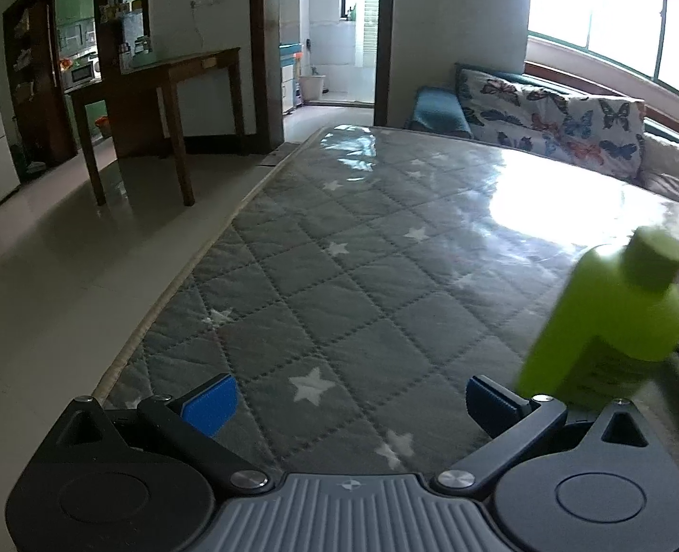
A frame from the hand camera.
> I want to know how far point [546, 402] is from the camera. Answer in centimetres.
8.6 centimetres
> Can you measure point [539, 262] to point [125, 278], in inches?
58.5 inches
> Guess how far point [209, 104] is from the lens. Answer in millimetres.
2039 millimetres
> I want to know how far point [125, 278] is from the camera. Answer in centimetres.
130.2 centimetres
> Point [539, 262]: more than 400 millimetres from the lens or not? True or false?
False
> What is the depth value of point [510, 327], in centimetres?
21.9 centimetres
